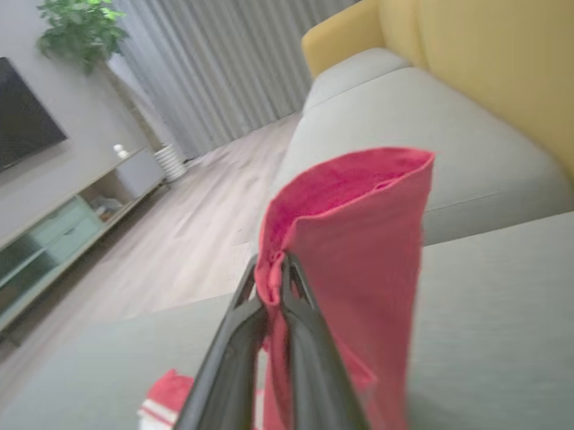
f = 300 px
How do the spot at 5,367 and the plant at 79,30 compare, which is closer to the camera? Use a full sentence.
Weighing the spot at 5,367 against the plant at 79,30 for camera distance, the nearer is the spot at 5,367.
How far is the spot at 547,414 from where the picture was taken? Use a full sentence.
The distance between the lens and the spot at 547,414 is 17 cm.
Estimate how far the spot at 547,414 lies from the plant at 79,30 in the physical scene. Use a full sentence.
The plant at 79,30 and the spot at 547,414 sit about 343 cm from each other.
If I drew a straight line from the spot at 5,367 to the spot at 43,175, how long would it be? Use a full sentence.
The actual distance between the spot at 5,367 and the spot at 43,175 is close to 140 cm.
